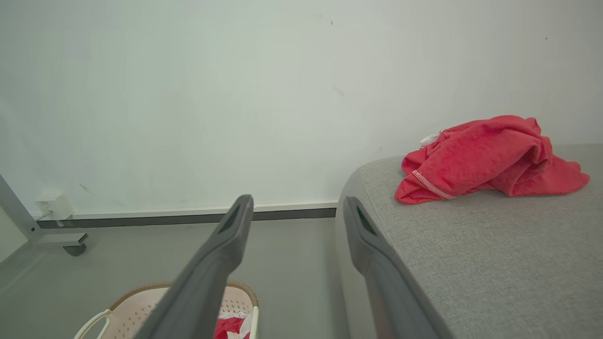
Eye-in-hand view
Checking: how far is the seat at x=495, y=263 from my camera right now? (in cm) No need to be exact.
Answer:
22 centimeters
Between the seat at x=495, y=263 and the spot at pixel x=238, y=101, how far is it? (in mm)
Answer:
645 millimeters
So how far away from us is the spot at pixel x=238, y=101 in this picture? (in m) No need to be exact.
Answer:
0.64 meters
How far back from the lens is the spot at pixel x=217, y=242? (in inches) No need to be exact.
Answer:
3 inches
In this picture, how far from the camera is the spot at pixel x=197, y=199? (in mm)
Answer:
818 millimeters
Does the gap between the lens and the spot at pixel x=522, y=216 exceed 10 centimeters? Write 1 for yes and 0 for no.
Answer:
1
